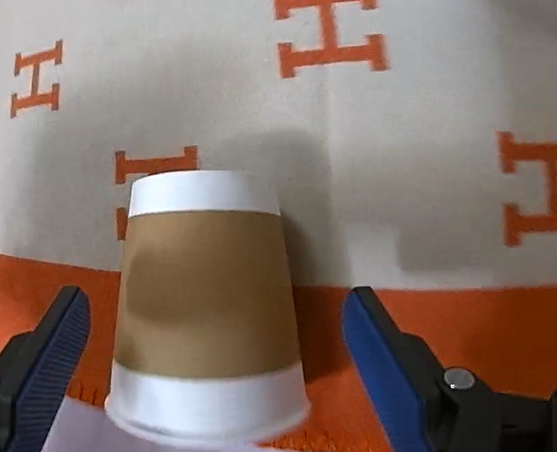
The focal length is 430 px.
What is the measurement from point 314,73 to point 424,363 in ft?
0.396

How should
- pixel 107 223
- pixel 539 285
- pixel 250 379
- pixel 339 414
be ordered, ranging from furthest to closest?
pixel 107 223 > pixel 339 414 > pixel 539 285 > pixel 250 379

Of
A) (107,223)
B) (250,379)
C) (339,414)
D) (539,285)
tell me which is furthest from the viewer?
(107,223)

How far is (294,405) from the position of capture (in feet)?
0.420

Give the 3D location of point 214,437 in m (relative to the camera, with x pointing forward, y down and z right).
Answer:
(0.112, 0.062, -0.016)

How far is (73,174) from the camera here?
0.657ft

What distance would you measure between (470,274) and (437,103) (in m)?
0.066

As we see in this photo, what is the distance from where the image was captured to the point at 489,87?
14.5 cm

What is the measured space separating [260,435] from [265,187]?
7.9 centimetres

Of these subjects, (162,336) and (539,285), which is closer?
(162,336)

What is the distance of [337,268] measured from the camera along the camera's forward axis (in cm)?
16.4

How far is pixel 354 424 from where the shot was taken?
0.535ft

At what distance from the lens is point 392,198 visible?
0.518 ft

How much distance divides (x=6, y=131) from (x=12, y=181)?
0.033 meters

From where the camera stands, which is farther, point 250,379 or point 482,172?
point 482,172

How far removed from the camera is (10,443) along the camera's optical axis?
60 mm

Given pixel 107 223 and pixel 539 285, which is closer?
pixel 539 285

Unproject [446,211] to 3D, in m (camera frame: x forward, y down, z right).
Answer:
(0.152, -0.004, 0.064)

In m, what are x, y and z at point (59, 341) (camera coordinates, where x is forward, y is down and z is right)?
(0.090, 0.029, -0.051)

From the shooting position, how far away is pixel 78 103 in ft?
0.653

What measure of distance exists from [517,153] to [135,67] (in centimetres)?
17.5

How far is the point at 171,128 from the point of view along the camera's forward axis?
183 millimetres

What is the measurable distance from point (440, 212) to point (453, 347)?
0.172 feet
